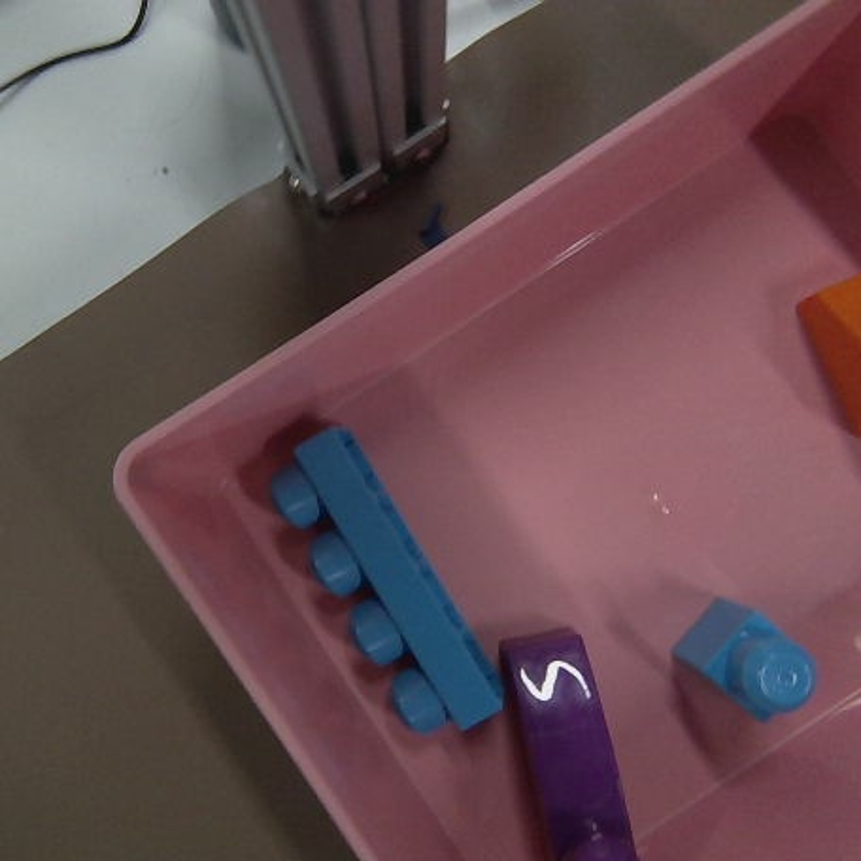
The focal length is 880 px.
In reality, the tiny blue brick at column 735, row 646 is 3.1 cm wide.
